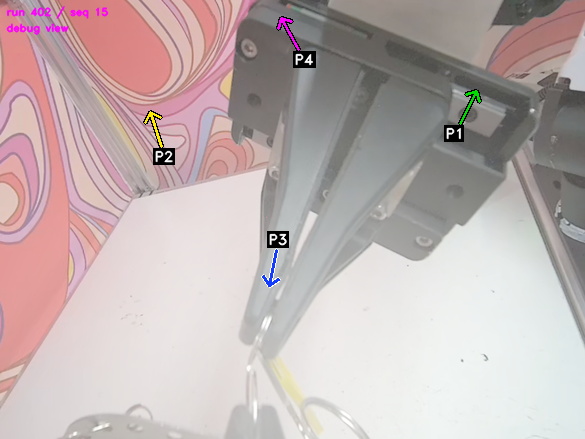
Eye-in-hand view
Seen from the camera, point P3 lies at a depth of 10 cm.
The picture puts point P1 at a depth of 14 cm.
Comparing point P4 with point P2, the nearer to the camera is point P4.
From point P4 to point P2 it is 77 cm.
